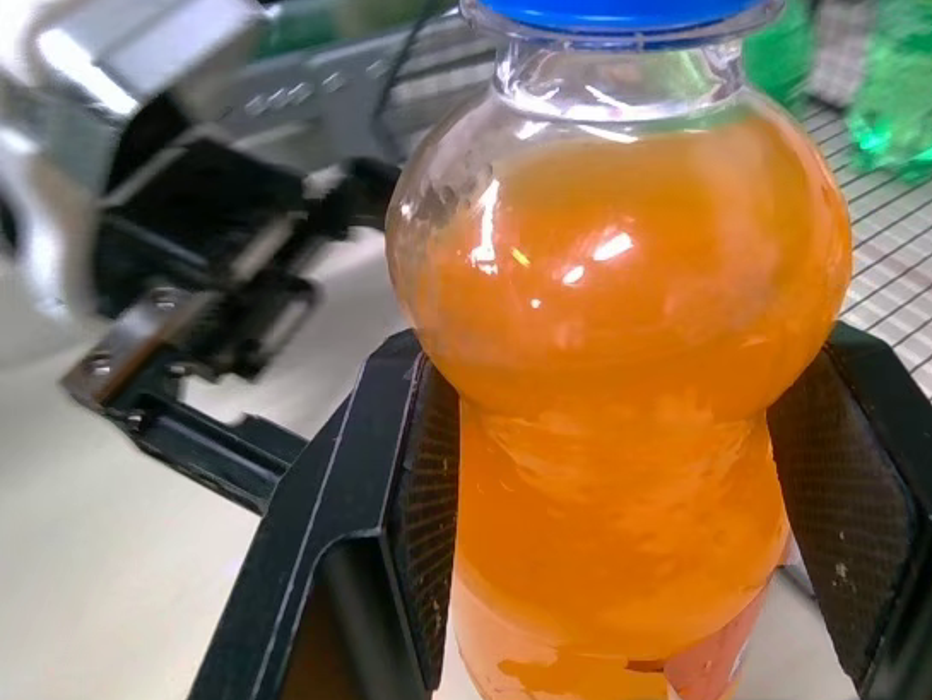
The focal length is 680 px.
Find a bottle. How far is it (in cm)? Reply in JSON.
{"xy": [621, 235], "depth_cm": 6.5}
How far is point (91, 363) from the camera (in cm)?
14.1
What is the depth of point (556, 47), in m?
0.063
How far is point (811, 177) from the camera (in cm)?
7.2
